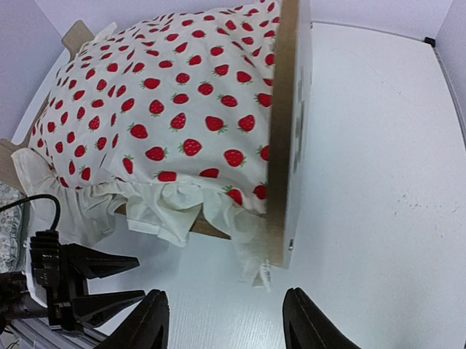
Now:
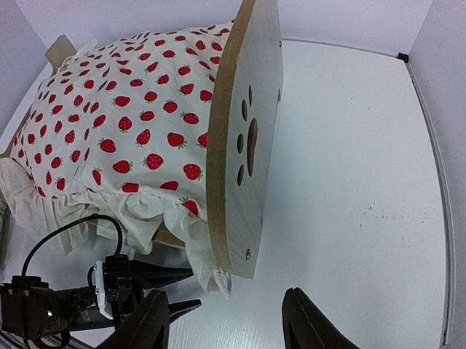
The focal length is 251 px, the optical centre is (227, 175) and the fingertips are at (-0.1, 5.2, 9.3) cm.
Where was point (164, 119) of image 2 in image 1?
[199, 102]
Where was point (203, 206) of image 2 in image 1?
[248, 196]
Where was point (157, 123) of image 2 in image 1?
[192, 107]
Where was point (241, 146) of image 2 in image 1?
[297, 130]
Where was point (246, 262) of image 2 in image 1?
[288, 253]
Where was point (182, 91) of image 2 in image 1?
[217, 73]
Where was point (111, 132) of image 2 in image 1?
[141, 117]
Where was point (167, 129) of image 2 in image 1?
[203, 112]
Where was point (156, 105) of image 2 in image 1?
[190, 87]
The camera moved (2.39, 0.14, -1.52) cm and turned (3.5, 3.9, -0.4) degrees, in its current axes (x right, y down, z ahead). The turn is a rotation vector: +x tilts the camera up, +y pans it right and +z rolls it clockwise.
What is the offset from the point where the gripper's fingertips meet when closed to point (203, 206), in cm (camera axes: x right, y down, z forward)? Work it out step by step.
Match in image 1: (248, 196)
Lens distortion: small
With the camera's turn undone = (248, 196) rotated by (-3.5, -3.9, 0.4) degrees = (231, 212)
Shift in x = 231 - 203 = 28 px
Pixels from centre = 231 - 227 = 4 px
Depth = (focal length * move right - pixels from centre * move ahead) / shift = (251 * 2.39 - 4 * (-1.52)) / 28 = (599.89 - (-6.08)) / 28 = 605.97 / 28 = 21.6 cm
Right of the camera = (x - centre x) * depth / focal length = (203 - 227) * 21.6 / 251 = -2.1 cm
Down from the camera = (y - centre y) * depth / focal length = (206 - 175) * 21.6 / 251 = 2.7 cm
From the fingertips = (right, down, depth) - fingertips = (-2.1, 2.7, 21.6) - (-0.1, 5.2, 9.3) = (-2.0, -2.5, 12.3) cm
Would closing now pinch that exact spot? no
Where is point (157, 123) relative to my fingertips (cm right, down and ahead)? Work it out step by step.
Match in image 1: (192, 107)
Lens distortion: too large to triangulate
Depth ~ 24.8 cm
Right of the camera ~ -7.2 cm
Down from the camera ~ -5.3 cm
From the fingertips = (right, down, depth) - fingertips = (-7.2, -5.3, 24.8) - (-0.1, 5.2, 9.3) = (-7.1, -10.5, 15.5) cm
Would closing now pinch that exact spot? no
